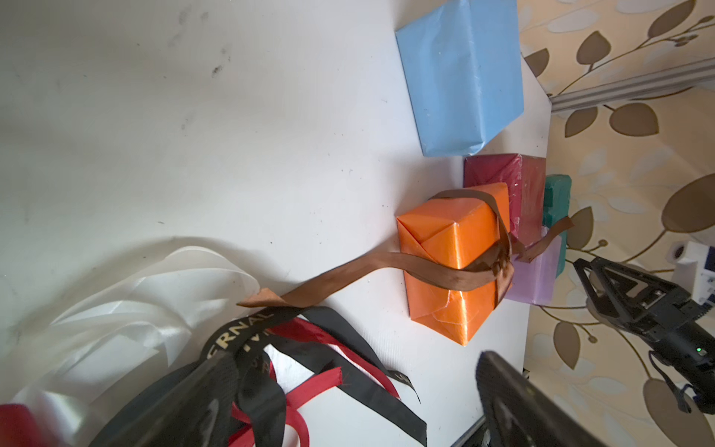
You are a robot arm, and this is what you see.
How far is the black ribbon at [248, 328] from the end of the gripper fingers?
That's about 96 millimetres.

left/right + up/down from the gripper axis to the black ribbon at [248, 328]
It's 70 millimetres to the left and 40 millimetres down.

